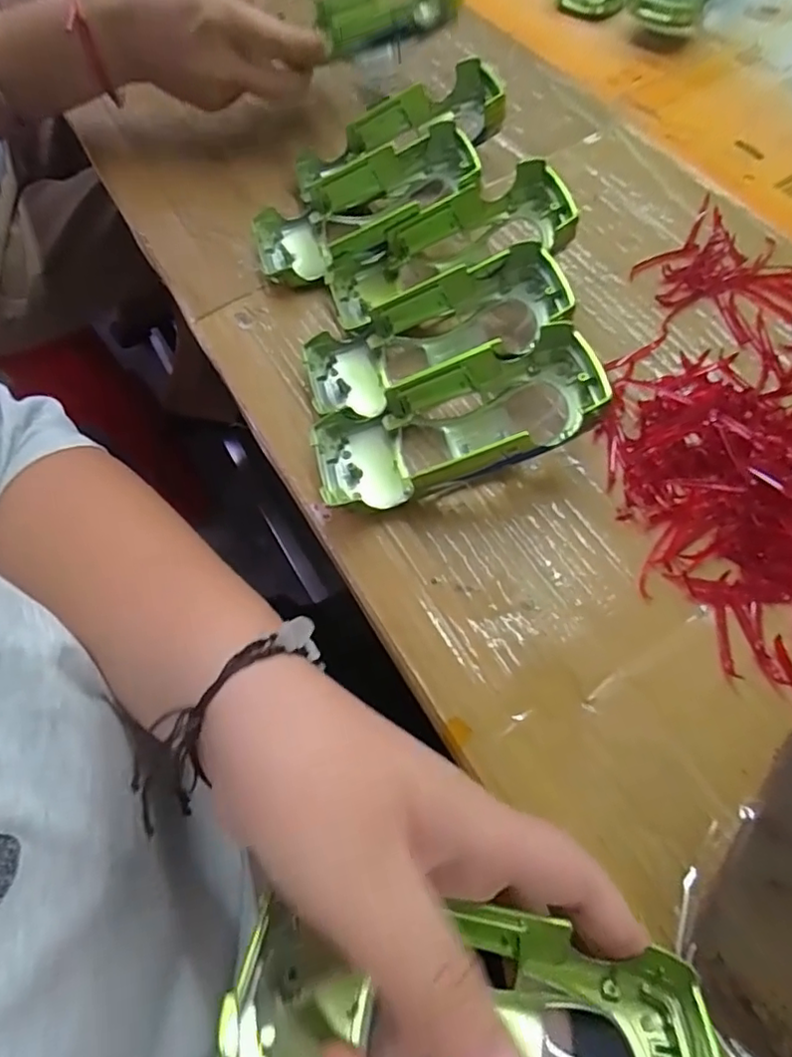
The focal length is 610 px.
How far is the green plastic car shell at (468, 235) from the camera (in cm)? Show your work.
Endpoints: (333, 307), (570, 193)
Real size ≈ 14.6 cm
Size in the image = √((570 - 333)² + (307 - 193)²) = 263 px
Depth = focal length · real size / size in the image = 610 · 14.6 / 263 = 33.9 cm
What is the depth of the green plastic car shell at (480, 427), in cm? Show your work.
Endpoints: (318, 471), (602, 366)
Real size ≈ 14.1 cm
Size in the image = √((602 - 318)² + (471 - 366)²) = 303 px
Depth = focal length · real size / size in the image = 610 · 14.1 / 303 = 28.4 cm
